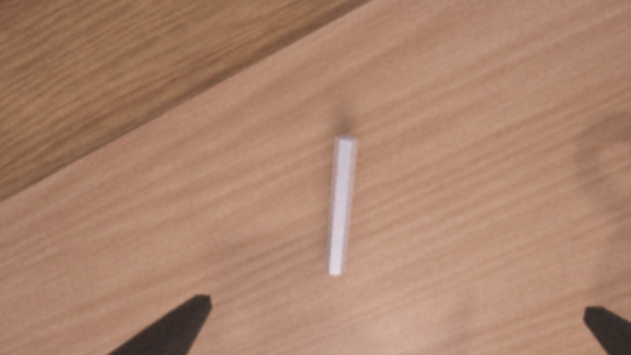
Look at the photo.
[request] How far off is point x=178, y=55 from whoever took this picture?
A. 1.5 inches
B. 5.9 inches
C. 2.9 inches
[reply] B
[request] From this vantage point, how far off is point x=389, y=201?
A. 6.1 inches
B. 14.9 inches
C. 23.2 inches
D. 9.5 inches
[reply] A
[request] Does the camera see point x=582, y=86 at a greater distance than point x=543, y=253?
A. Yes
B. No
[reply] B
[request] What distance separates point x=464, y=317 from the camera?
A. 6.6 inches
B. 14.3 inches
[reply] A
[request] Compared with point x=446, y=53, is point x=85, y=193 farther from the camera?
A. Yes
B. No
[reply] A
